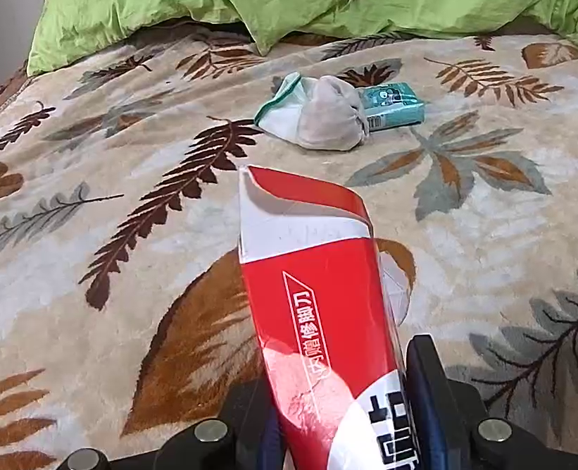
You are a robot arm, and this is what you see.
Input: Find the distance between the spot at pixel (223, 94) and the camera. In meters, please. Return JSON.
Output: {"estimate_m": 0.445}
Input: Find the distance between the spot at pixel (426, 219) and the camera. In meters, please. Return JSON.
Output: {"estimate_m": 0.273}
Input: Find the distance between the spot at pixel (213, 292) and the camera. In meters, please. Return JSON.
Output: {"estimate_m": 0.240}
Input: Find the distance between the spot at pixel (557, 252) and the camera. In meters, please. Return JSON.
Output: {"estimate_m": 0.229}
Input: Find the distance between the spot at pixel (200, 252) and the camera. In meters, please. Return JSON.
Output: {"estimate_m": 0.270}
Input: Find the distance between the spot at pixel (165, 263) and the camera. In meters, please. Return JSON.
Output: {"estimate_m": 0.264}
